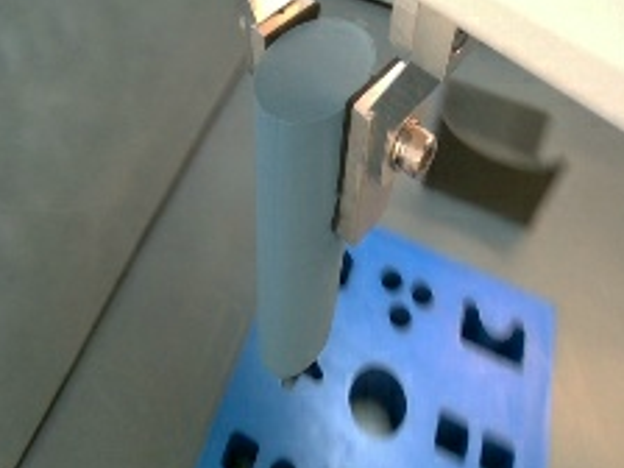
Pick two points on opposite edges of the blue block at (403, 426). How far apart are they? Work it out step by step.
Physical size ≈ 23.8 cm
Edge pixels: (217, 416), (546, 434)
Size in pixels = sqrt((546 - 217)^2 + (434 - 416)^2) = 329 px
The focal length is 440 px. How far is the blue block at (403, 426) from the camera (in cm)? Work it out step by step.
Distance = focal length * physical size / size in pixels = 440 * 23.8 / 329 = 31.8 cm
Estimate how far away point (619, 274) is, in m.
0.433
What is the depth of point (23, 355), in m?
0.349
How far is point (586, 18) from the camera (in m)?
0.062
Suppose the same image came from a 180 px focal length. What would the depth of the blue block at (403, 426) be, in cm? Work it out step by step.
Distance = focal length * physical size / size in pixels = 180 * 23.8 / 329 = 13.0 cm
